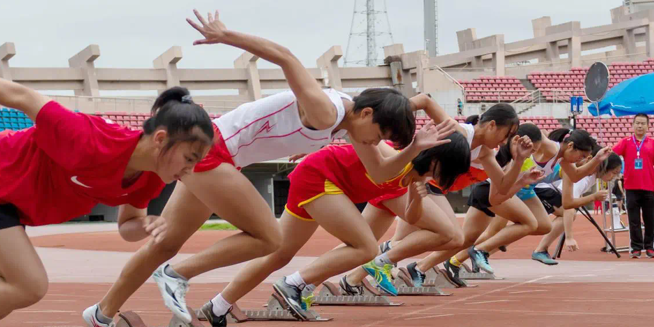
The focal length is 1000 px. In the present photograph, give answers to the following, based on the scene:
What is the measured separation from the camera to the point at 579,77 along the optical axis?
5271 centimetres

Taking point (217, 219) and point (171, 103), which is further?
point (217, 219)

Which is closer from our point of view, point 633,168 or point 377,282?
point 377,282

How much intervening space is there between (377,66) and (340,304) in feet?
152

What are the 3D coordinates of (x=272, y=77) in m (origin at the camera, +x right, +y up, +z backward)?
(-2.75, 4.34, -50.87)

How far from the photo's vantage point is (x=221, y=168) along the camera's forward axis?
17.8 feet

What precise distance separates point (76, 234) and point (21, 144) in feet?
84.2

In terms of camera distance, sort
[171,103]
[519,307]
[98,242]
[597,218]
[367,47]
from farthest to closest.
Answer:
1. [367,47]
2. [597,218]
3. [98,242]
4. [519,307]
5. [171,103]

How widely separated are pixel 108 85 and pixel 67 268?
34419mm

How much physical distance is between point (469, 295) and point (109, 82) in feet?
133

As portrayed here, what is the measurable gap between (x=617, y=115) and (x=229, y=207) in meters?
13.1

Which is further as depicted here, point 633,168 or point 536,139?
point 633,168

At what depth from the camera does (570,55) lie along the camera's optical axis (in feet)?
180

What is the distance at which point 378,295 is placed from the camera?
8.51m

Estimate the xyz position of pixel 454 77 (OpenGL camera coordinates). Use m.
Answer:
(6.83, 4.62, -53.66)

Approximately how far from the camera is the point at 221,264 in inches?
229

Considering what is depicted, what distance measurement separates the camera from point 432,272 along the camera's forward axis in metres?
10.3

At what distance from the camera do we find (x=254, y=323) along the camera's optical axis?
277 inches

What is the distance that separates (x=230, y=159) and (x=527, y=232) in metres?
5.12

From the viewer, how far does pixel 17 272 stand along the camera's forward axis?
12.9ft

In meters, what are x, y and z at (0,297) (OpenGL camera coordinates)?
(-1.28, -0.52, -3.94)

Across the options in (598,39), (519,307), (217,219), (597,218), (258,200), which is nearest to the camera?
(258,200)

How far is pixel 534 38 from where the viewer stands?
55700 mm
